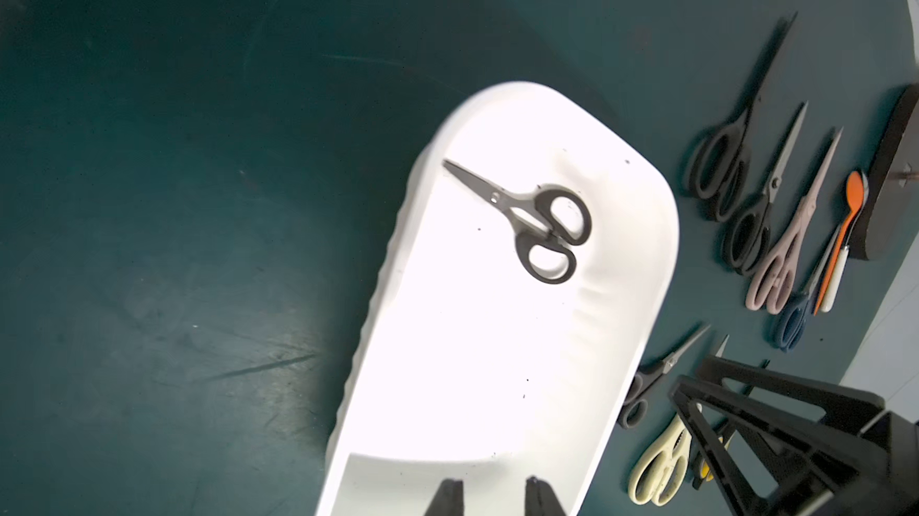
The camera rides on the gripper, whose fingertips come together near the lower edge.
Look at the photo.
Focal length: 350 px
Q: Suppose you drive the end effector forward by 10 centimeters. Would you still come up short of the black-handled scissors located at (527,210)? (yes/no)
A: yes
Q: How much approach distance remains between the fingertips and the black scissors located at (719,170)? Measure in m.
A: 0.250 meters
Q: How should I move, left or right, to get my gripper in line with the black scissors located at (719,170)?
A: right
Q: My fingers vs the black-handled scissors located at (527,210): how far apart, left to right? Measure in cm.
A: right: 1.9 centimeters
